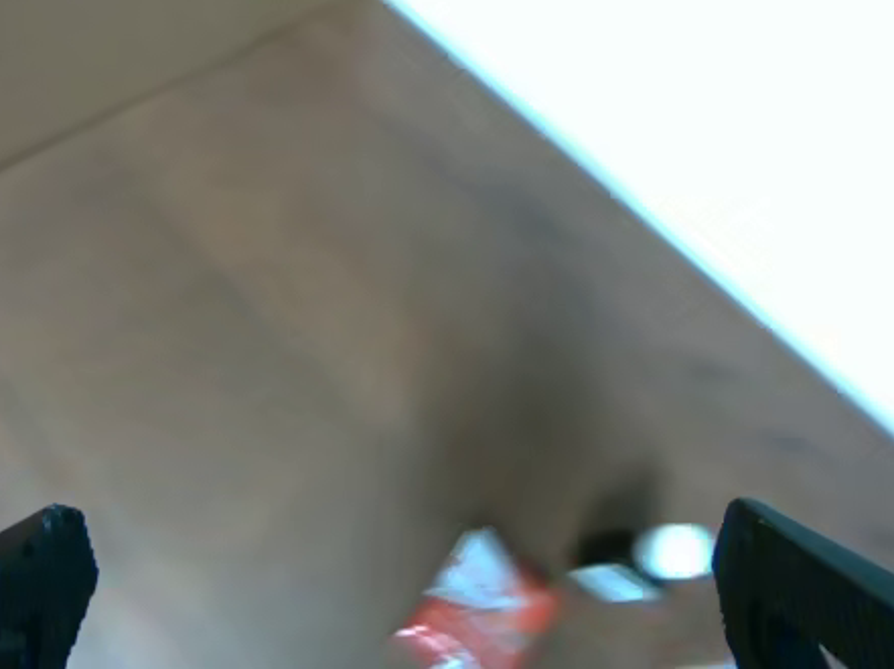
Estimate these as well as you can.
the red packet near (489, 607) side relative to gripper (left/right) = right
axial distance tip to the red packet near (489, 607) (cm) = 22.4
